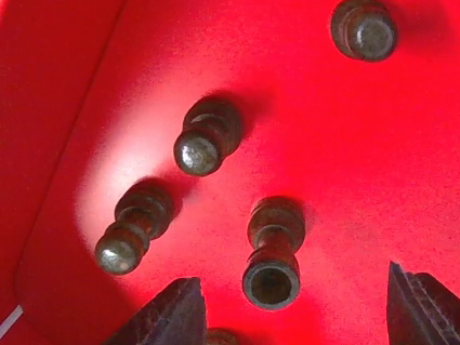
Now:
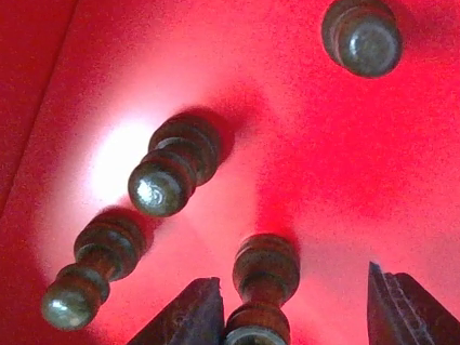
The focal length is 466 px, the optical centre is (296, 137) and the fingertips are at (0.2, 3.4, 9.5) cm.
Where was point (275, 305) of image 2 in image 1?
[286, 250]
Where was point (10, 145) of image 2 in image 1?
[65, 121]
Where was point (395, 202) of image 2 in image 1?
[390, 171]
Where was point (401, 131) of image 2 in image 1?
[395, 110]
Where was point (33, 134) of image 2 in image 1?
[81, 113]
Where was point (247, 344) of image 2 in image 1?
[263, 276]
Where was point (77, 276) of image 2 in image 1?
[124, 229]
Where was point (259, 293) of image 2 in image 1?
[272, 241]
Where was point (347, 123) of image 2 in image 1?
[351, 103]
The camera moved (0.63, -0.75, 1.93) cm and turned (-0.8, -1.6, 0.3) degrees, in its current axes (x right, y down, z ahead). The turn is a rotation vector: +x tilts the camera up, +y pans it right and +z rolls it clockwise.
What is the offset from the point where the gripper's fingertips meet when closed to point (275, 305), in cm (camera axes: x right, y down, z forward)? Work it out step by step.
In image 1: (286, 250)
Lens distortion: small
Corrected for the turn = (286, 250) rotated by (0.8, 1.6, -0.3) degrees = (300, 243)
Parallax in y = 243 - 305 = -62 px
Pixels from centre = 243 - 137 = 106 px
Depth = (focal length * move down - pixels from centre * move ahead) / parallax = (466 * (-0.75) - 106 * 1.93) / (-62) = (-349.5 - 204.58) / (-62) = -554.08 / (-62) = 8.9 cm
Right of the camera = (x - centre x) * depth / focal length = (275 - 296) * 8.9 / 466 = -0.4 cm
Down from the camera = (y - centre y) * depth / focal length = (305 - 137) * 8.9 / 466 = 3.2 cm
From the fingertips = (right, down, depth) - fingertips = (-0.4, 3.2, 8.9) - (0.2, 3.4, 9.5) = (-0.6, -0.2, -0.6) cm
Between the fingers? yes
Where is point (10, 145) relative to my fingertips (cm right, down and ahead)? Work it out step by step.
In image 1: (65, 121)
Lens distortion: small
Corrected for the turn = (65, 121) rotated by (0.8, 1.6, -0.3) degrees = (81, 116)
Parallax in x = 81 - 10 = 71 px
Pixels from centre = 81 - 296 = -215 px
Depth = (focal length * move right - pixels from centre * move ahead) / parallax = (466 * 0.63 - (-215) * 1.93) / 71 = (293.58 - (-414.95)) / 71 = 708.53 / 71 = 10.0 cm
Right of the camera = (x - centre x) * depth / focal length = (10 - 296) * 10.0 / 466 = -6.1 cm
Down from the camera = (y - centre y) * depth / focal length = (145 - 137) * 10.0 / 466 = 0.2 cm
From the fingertips = (right, down, depth) - fingertips = (-6.1, 0.2, 10.0) - (0.2, 3.4, 9.5) = (-6.3, -3.2, 0.5) cm
Between the fingers? no
